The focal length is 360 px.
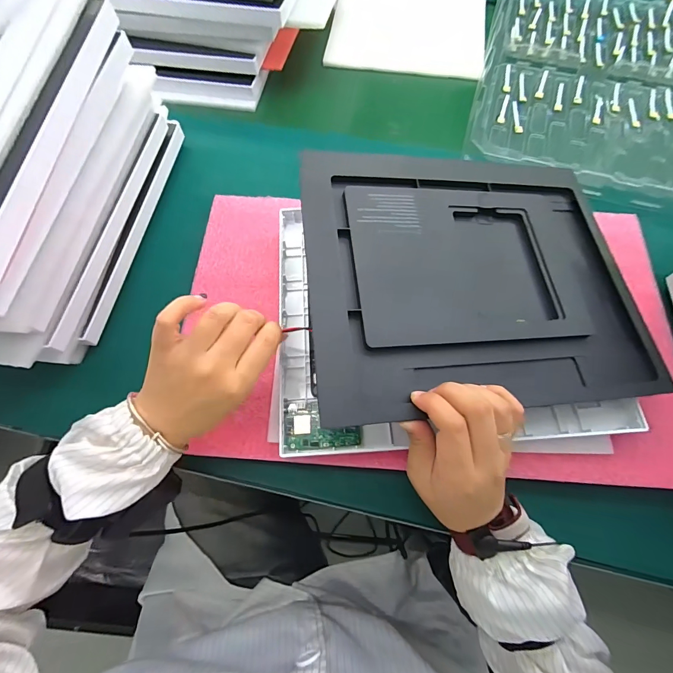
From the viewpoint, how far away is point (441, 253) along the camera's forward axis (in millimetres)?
314

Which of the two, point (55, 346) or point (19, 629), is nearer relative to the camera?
point (19, 629)

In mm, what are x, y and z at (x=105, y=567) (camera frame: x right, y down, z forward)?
(-559, 556, 902)

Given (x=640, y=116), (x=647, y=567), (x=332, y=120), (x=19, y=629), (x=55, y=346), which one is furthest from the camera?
(x=332, y=120)

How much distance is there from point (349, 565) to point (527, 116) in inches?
25.90

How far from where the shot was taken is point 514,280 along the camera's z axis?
319mm

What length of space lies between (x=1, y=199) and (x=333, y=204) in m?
0.231

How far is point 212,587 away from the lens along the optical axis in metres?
0.457

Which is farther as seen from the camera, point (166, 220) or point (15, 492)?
point (166, 220)

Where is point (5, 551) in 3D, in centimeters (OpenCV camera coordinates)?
(-21.9, 14.2, 24.8)

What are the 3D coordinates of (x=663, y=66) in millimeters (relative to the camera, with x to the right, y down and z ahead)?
(482, -400, 514)

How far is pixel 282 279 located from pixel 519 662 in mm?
364

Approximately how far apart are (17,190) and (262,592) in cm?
45.7

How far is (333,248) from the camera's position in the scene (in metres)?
0.295

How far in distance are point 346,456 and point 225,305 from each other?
0.550 feet

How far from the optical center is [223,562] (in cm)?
47.5

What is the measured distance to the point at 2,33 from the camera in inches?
10.38

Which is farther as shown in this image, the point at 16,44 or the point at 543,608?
the point at 16,44

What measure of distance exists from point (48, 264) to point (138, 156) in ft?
0.563

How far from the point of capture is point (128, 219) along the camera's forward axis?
40.5cm

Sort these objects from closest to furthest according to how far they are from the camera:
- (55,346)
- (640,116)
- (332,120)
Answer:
1. (55,346)
2. (640,116)
3. (332,120)

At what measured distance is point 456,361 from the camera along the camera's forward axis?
28.9 centimetres

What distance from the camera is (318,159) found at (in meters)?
0.321
